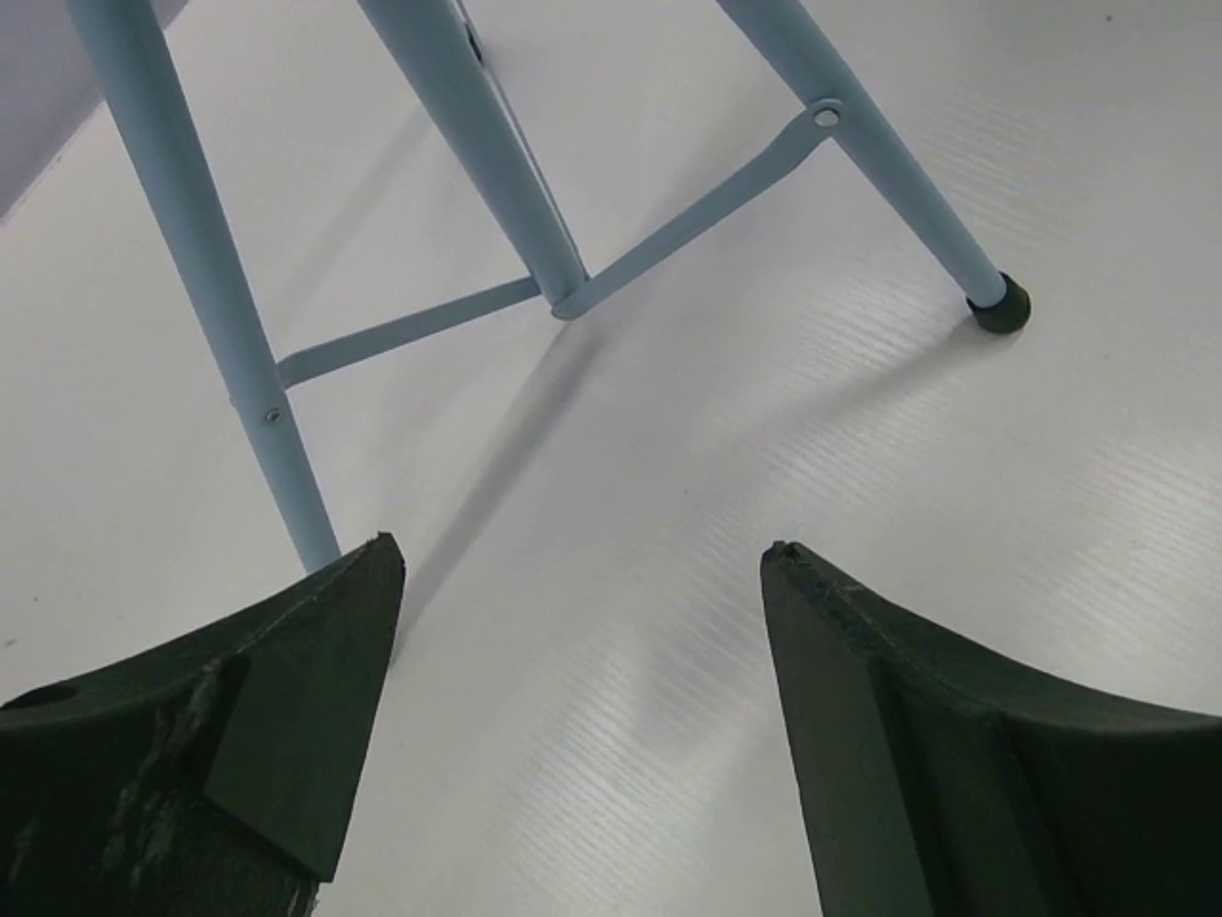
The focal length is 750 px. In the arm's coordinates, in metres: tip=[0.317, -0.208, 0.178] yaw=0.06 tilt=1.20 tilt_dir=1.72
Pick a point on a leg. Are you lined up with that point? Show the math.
Leg: at (121, 33)
Spot straight below the gripper: (688, 638)
Offset right in the image: about -0.070 m
Offset up in the image: about 0.085 m
Image right, in the arm's axes = (cos(yaw), sin(yaw)) = (cos(0.06), sin(0.06)) = (0.998, 0.060)
Image up, in the arm's axes = (-sin(yaw), cos(yaw)) = (-0.060, 0.998)
Move = offset right * image right + offset up * image up = -0.070 * (0.998, 0.060) + 0.085 * (-0.060, 0.998) = (-0.075, 0.081) m
New position = tip + move = (0.317, -0.208) + (-0.075, 0.081) = (0.242, -0.127) m
Distance to move = sqrt((-0.075)^2 + 0.081^2) = 0.110 m
Lined up (within 0.02 m)? 0.110 >= 0.02, so no
